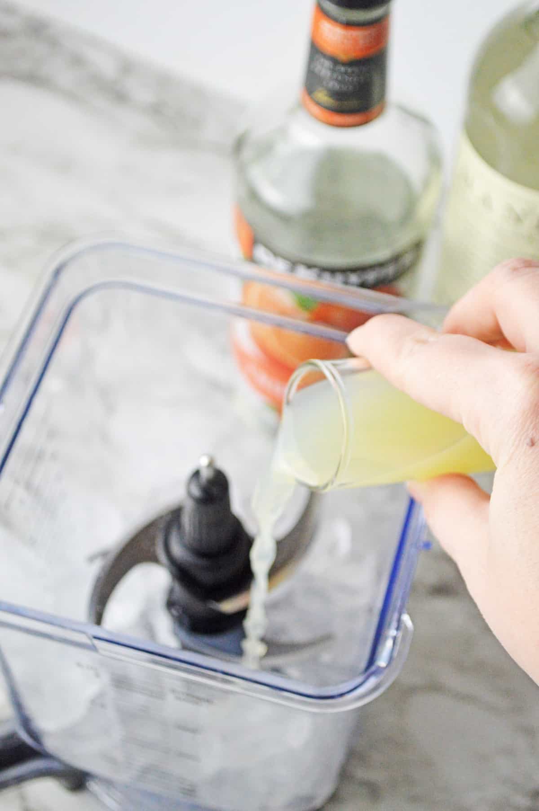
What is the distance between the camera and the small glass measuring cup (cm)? 47.4 cm.
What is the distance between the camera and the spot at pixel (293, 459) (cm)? 50.1 cm.
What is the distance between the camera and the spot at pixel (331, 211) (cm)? 59.8 cm.
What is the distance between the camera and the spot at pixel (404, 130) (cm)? 60.5 cm.
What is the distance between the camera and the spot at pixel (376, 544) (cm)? 64.1 cm.
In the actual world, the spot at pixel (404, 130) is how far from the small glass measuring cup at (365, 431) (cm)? 18.0 cm.
